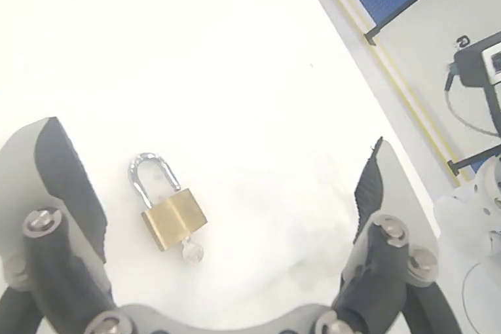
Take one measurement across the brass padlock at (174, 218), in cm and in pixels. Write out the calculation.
Real span ≈ 9.9 cm
Edges: (140, 154), (198, 261)
Apparent span = sqrt((198 - 140)^2 + (261 - 154)^2) = 122 px
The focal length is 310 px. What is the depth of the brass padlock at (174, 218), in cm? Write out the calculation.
Depth = focal length * real span / apparent span = 310 * 9.9 / 122 = 25.2 cm
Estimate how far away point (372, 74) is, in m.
2.662
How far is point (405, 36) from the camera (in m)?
2.833
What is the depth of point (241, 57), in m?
0.424
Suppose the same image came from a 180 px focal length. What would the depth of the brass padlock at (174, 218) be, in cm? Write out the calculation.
Depth = focal length * real span / apparent span = 180 * 9.9 / 122 = 14.6 cm
